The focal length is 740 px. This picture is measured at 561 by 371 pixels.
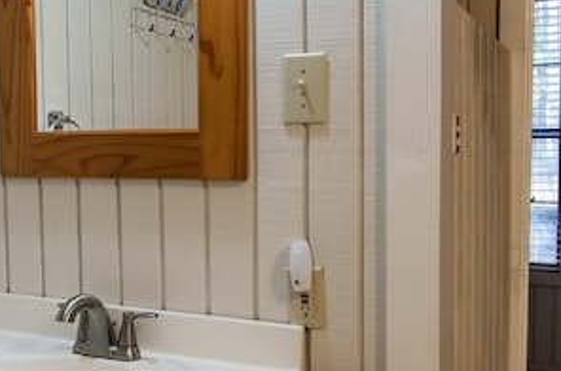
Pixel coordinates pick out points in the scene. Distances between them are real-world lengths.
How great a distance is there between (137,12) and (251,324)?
2.23 ft

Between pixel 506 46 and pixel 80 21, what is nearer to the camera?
pixel 80 21

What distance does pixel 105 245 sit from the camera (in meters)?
1.58

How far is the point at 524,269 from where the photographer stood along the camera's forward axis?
2.14m

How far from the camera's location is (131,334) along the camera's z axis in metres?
1.48

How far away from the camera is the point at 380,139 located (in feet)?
4.46

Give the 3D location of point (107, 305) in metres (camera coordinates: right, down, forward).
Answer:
(-0.38, 0.26, 1.59)

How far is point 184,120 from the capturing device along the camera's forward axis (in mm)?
1477

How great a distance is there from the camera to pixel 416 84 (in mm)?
1308

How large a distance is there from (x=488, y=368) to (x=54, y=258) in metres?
1.09

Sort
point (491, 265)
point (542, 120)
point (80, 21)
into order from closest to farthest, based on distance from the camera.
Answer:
point (80, 21) → point (491, 265) → point (542, 120)

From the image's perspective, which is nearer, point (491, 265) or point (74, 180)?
point (74, 180)

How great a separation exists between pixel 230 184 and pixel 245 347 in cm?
32

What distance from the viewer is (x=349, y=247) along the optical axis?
4.54 ft

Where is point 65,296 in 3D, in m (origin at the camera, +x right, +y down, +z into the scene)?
(-0.48, 0.25, 1.63)

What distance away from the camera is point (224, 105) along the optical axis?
1.43m

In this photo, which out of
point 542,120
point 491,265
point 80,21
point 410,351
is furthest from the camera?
point 542,120

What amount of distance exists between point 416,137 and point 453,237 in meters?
0.23

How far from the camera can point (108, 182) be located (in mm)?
1572

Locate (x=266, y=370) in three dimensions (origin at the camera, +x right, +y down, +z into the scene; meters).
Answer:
(-0.03, 0.35, 1.41)

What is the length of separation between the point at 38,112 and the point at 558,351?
3.31 meters

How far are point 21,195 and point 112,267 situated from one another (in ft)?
0.95

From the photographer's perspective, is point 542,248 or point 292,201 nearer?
point 292,201
